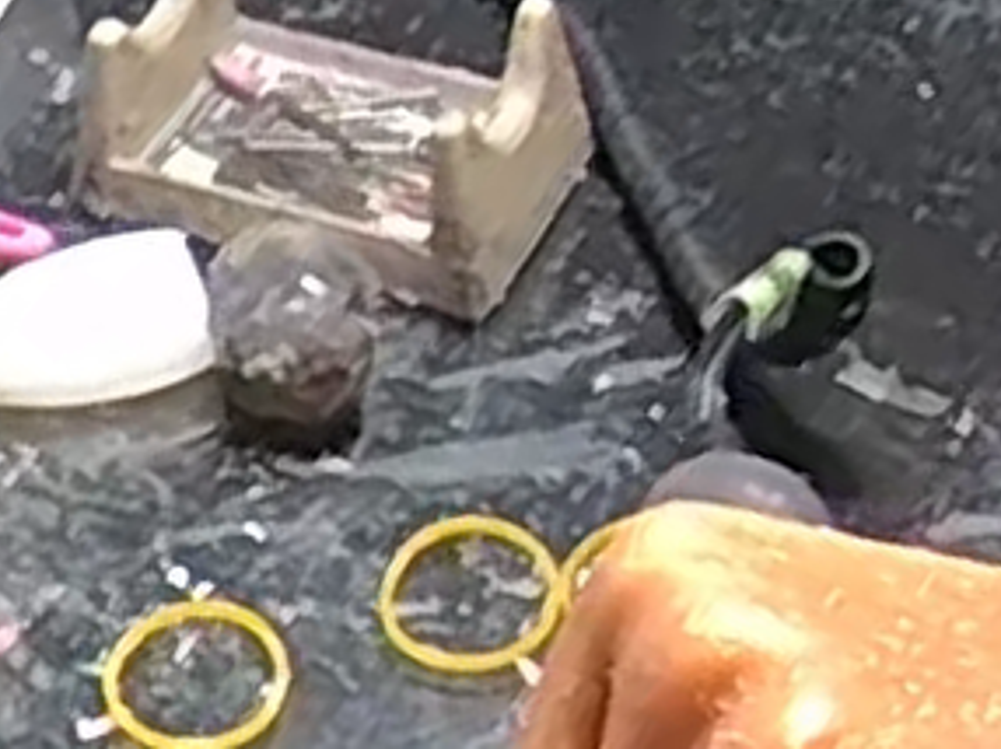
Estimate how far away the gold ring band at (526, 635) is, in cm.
38.5
